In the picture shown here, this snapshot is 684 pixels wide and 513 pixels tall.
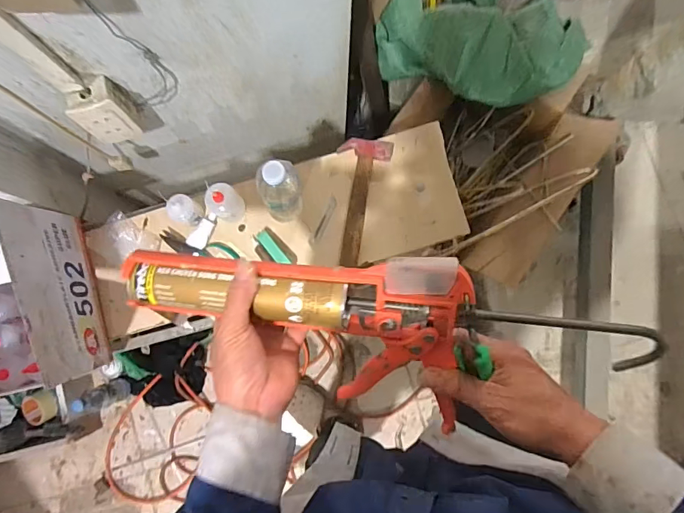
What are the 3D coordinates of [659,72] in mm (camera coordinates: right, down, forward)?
(581, -340, 911)

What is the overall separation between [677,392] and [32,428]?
68.64 inches

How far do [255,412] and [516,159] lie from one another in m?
1.024

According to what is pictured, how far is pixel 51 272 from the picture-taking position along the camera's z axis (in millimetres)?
641

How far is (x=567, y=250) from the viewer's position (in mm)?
1320

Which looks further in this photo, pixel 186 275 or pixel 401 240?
pixel 401 240

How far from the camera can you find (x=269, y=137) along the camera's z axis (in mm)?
994

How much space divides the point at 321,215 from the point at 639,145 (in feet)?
3.208

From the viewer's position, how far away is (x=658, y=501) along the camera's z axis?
0.332 meters

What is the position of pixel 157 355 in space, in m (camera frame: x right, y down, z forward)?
(-0.498, 0.266, 1.153)

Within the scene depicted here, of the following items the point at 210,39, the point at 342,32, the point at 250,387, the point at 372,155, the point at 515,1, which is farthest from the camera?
the point at 515,1

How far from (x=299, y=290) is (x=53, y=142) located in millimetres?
618

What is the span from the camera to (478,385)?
0.396 meters

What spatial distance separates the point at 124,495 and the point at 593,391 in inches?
49.86

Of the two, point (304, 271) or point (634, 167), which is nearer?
point (304, 271)

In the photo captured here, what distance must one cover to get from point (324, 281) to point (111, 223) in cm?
58.5

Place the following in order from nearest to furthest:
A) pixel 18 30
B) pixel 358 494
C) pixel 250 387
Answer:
1. pixel 358 494
2. pixel 250 387
3. pixel 18 30

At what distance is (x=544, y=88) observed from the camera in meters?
1.037

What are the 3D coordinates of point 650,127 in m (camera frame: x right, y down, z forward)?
(0.836, -0.355, 1.345)

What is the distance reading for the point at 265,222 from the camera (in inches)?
31.88

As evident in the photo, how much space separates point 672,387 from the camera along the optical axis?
51.25 inches

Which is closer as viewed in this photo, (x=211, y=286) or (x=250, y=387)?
(x=250, y=387)

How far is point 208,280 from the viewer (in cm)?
40.7
